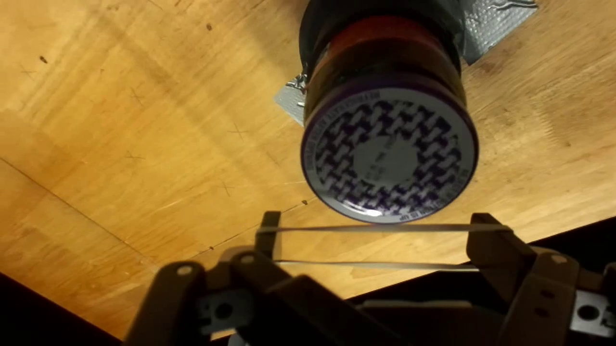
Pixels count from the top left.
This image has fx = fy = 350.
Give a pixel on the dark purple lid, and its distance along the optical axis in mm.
(390, 158), 142 mm
